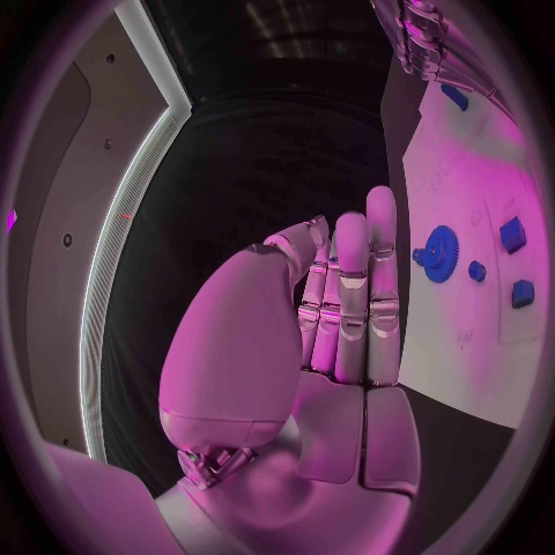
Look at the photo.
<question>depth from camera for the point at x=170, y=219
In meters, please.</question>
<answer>0.746 m.</answer>
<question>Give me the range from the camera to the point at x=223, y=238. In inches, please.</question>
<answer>26.4 in.</answer>
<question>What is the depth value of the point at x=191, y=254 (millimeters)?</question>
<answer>683 mm.</answer>
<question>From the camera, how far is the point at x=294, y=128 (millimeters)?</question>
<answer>728 mm.</answer>
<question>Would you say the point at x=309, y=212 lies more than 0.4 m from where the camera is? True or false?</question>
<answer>True.</answer>
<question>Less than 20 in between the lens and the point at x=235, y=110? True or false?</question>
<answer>False.</answer>
